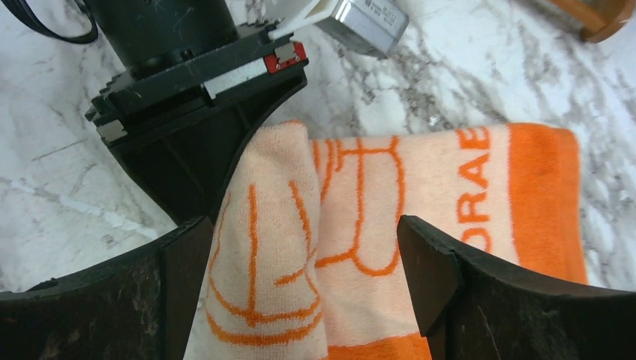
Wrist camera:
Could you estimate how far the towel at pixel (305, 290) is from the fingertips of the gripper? The towel is 5.4 centimetres away.
